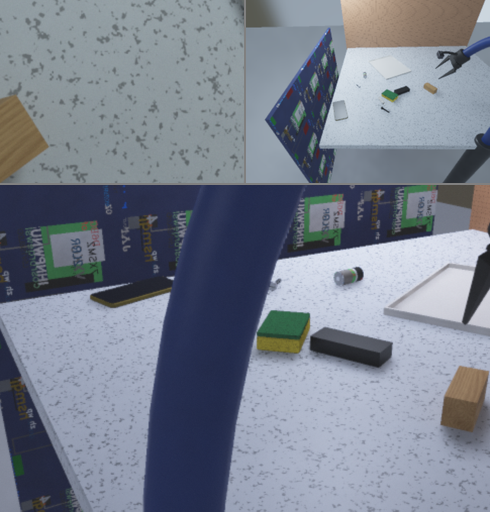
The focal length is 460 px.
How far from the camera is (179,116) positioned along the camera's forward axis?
0.32 meters

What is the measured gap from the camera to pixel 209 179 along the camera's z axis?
0.33 meters

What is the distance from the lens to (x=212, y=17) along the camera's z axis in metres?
0.34

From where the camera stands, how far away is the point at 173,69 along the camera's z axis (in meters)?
0.32

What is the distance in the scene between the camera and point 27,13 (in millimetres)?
272
